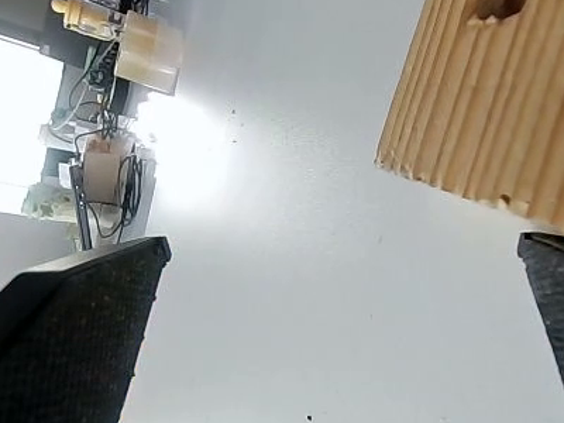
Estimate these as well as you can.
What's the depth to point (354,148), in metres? It's roughly 0.158 metres from the lens.
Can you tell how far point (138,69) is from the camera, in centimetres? Estimated at 75.9 centimetres.
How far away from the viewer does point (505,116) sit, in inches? The depth is 3.2 inches.
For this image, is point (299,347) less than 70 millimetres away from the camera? No
